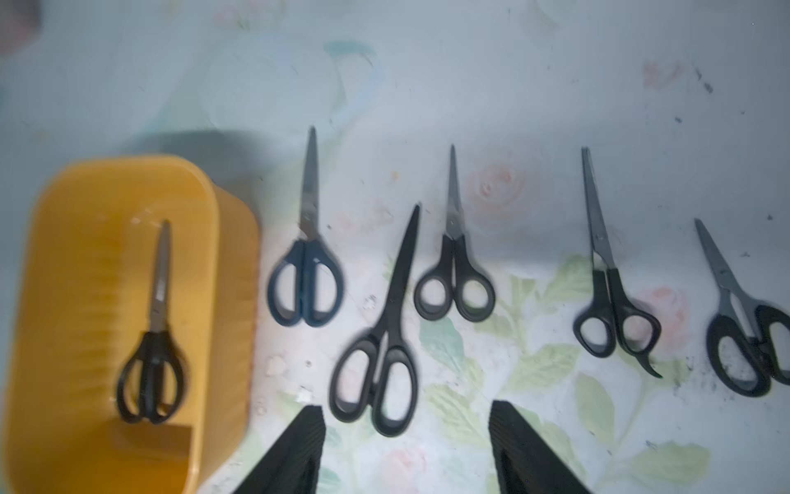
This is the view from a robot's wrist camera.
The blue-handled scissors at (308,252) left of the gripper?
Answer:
yes
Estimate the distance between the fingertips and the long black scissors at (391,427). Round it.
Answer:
Estimated at 6in.
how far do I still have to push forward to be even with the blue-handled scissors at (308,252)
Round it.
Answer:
Close to 6in.
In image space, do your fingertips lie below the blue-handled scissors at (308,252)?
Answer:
Yes.
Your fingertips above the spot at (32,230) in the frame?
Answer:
No.
